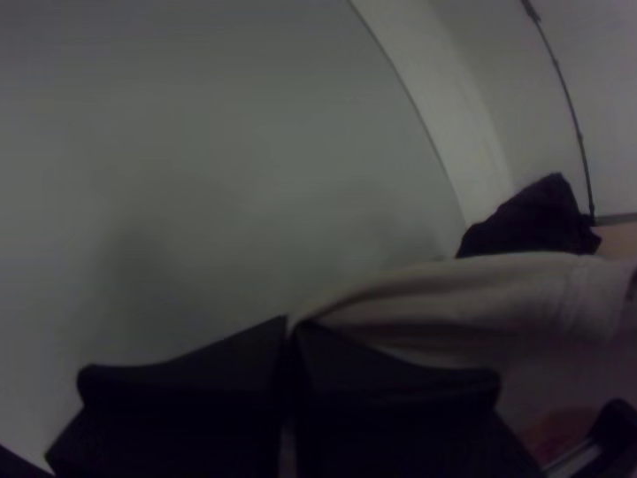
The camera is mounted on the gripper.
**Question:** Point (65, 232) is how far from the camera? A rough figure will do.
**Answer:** 13 inches.

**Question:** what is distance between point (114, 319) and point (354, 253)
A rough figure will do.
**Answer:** 20 inches.

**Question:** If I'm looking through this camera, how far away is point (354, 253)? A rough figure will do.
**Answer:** 27 inches.

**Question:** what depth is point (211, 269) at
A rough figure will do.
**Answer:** 19 inches.

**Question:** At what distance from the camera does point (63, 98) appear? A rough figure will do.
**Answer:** 13 inches.

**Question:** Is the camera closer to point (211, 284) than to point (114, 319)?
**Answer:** No.

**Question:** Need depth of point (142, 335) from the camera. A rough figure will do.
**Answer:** 16 inches.

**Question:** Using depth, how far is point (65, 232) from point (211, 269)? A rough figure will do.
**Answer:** 10 inches.

